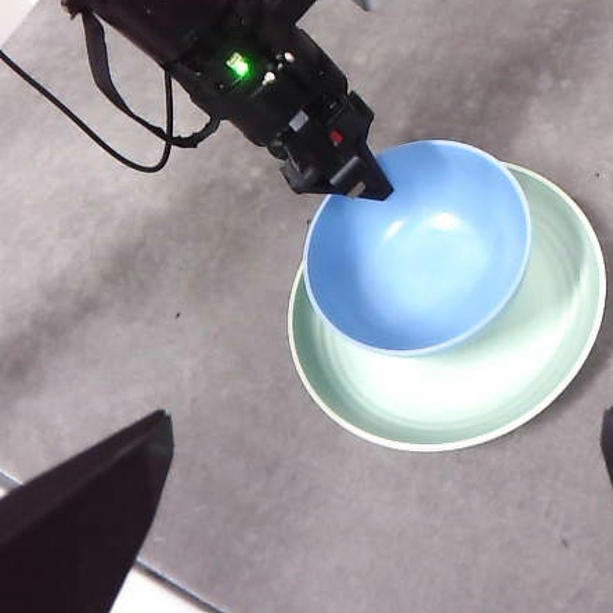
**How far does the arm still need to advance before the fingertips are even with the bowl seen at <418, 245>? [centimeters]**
~29.0 cm

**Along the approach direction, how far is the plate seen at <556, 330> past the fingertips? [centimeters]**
~23.2 cm

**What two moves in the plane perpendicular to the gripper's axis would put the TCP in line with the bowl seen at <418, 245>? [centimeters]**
Right 2.1 cm; down 5.7 cm

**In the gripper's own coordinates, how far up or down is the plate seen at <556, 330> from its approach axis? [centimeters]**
Down 9.1 cm

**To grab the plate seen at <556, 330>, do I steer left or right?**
Right

